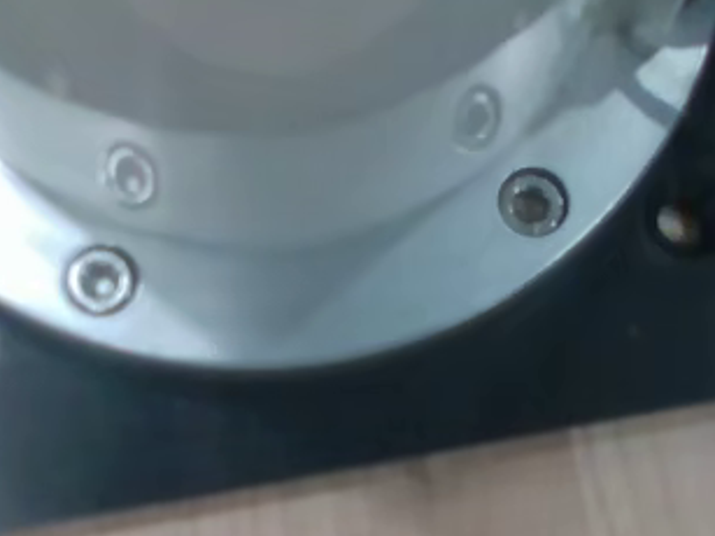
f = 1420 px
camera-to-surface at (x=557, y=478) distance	0.186 m
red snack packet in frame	NO
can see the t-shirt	NO
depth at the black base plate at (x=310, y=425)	0.183 m
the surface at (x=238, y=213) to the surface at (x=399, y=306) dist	0.024 m
